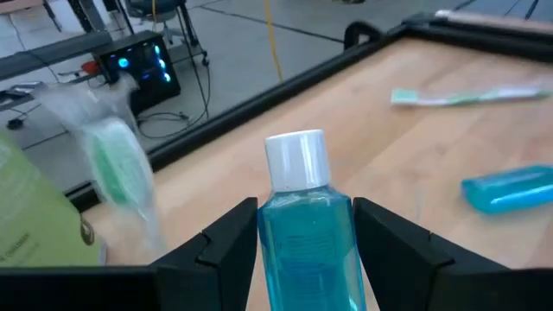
How much is the distance from the small blue bottle @ x=304, y=229 to the surface at x=524, y=70?
0.46 m.
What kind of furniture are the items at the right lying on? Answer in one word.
Table
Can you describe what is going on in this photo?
A black gripper is around a clear bottle of blue liquid with a white cap, above a light wooden surface with a dark edge. A toothbrush and another blue item lie to the right, and a blurry green and white object and a green container are at the left. Beyond the surface is a tiled floor with cables and a dark box with glowing blue lights.
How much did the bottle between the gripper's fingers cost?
Can't tell from the photo.
